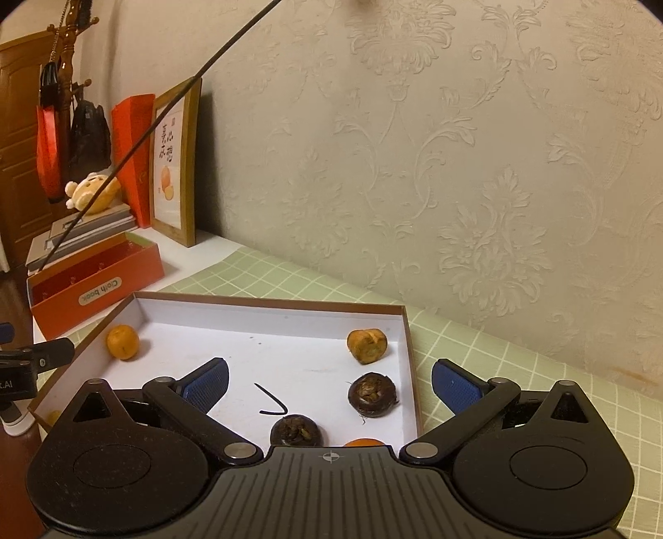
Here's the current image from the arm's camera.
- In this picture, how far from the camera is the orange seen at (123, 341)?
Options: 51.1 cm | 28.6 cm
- 28.6 cm
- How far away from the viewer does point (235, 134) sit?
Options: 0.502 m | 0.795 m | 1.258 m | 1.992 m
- 0.502 m
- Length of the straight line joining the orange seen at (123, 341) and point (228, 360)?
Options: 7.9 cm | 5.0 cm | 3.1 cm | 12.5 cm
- 12.5 cm
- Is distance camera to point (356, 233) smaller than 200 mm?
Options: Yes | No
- No
